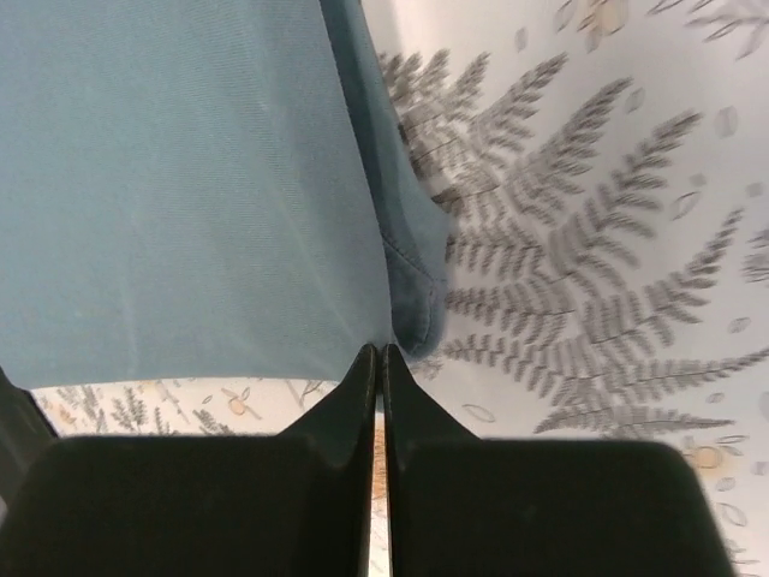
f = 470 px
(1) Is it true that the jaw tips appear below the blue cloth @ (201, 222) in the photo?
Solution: Yes.
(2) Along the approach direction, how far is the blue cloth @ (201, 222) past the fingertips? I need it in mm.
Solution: 59 millimetres.
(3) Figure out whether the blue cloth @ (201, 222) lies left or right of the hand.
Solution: Left.
